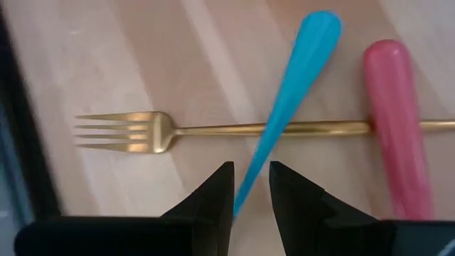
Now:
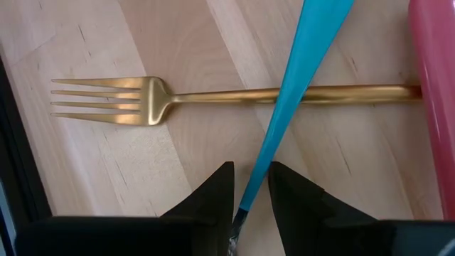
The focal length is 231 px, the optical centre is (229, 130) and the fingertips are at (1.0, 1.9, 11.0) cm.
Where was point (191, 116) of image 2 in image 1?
[192, 147]
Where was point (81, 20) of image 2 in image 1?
[97, 64]
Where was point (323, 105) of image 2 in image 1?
[301, 137]
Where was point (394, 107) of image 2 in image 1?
[357, 139]
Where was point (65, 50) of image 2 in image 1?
[84, 90]
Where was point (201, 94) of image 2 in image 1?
[201, 128]
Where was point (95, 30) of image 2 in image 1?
[110, 72]
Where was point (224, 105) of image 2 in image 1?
[219, 137]
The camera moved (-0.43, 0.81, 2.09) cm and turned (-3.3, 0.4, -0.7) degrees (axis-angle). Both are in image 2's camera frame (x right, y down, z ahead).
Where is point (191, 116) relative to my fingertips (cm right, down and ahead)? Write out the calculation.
Match in image 1: (192, 147)
Lens distortion: small
Without the rotation = (192, 147) rotated by (3.3, -0.4, 0.7) degrees = (190, 133)
Disparity in y = 133 - 116 = 17 px
Pixels from centre = 133 - 130 = 3 px
Depth = (focal length · move down - pixels from centre · move ahead) / disparity = (231 · 0.81 - 3 · 2.09) / 17 = (187.11 - 6.27) / 17 = 180.84 / 17 = 10.6 cm
Right of the camera = (x - centre x) · depth / focal length = (191 - 229) · 10.6 / 231 = -1.7 cm
Down from the camera = (y - centre y) · depth / focal length = (116 - 130) · 10.6 / 231 = -0.6 cm
Offset = (right, down, depth) - fingertips = (-1.7, -0.6, 10.6) - (1.0, 1.9, 11.0) = (-2.7, -2.5, -0.4) cm
Between the fingers? no
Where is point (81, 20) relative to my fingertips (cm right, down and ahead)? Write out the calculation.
Match in image 1: (97, 64)
Lens distortion: small
Without the rotation = (97, 64) rotated by (3.3, -0.4, 0.7) degrees = (93, 47)
Disparity in y = 47 - 20 = 27 px
Pixels from centre = 47 - 130 = -83 px
Depth = (focal length · move down - pixels from centre · move ahead) / disparity = (231 · 0.81 - (-83) · 2.09) / 27 = (187.11 - (-173.47)) / 27 = 360.58 / 27 = 13.4 cm
Right of the camera ≈ -8.8 cm
Down from the camera ≈ -6.4 cm
Offset = (right, down, depth) - fingertips = (-8.8, -6.4, 13.4) - (1.0, 1.9, 11.0) = (-9.8, -8.3, 2.4) cm
Between the fingers? no
